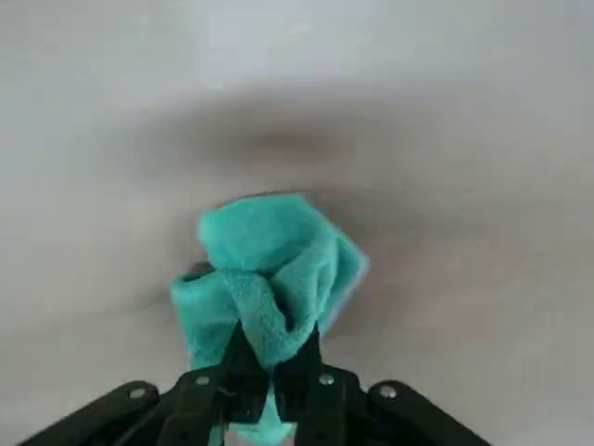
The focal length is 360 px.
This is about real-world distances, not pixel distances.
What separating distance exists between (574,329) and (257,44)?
0.233m

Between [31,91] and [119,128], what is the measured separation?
0.036m

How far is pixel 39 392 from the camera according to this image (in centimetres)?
20.9

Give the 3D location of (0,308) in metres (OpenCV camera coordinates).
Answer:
(-0.156, 0.043, 0.186)

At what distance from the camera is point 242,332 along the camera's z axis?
0.426ft

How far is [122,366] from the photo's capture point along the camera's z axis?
20.4cm

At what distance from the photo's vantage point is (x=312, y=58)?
148mm

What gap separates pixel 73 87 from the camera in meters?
0.147

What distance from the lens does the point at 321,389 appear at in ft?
0.319

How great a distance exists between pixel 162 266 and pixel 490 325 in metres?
0.184

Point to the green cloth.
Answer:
[264, 274]

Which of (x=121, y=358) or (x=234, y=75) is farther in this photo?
(x=121, y=358)

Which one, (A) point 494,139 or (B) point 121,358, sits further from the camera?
(B) point 121,358

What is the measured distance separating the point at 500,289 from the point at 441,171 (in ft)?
0.261

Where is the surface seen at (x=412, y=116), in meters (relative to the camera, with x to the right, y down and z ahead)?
(0.050, -0.049, 0.159)

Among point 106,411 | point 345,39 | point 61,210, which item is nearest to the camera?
point 106,411

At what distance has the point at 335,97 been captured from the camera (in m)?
0.154

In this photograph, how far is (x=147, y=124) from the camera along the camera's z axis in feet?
0.507
